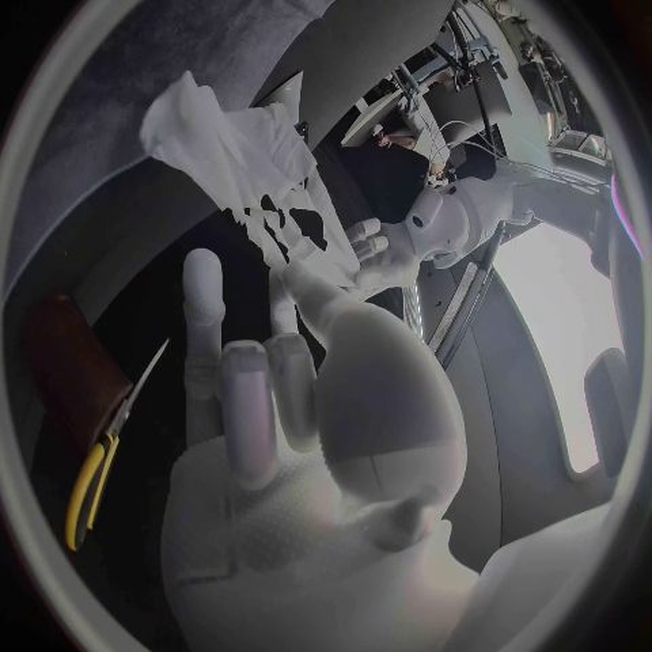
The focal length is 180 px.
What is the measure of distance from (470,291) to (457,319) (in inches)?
4.14

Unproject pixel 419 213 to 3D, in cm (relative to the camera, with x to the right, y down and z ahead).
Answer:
(13.4, -12.1, 21.1)

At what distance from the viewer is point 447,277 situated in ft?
5.769

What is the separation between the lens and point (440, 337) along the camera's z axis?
659mm

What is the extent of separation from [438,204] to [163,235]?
0.403m

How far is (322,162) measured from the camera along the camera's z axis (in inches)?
61.27

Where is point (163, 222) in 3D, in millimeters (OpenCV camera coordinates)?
(-222, -118, 187)

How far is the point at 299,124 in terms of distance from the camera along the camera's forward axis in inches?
11.79

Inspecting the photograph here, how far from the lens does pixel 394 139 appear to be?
1232 mm

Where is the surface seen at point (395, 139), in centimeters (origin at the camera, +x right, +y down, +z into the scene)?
(66.7, -131.9, 121.9)

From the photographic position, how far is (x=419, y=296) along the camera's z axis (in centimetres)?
203.3

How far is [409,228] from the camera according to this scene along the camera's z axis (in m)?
0.241

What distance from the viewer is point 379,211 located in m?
1.910

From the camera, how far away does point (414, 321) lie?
6.305 feet
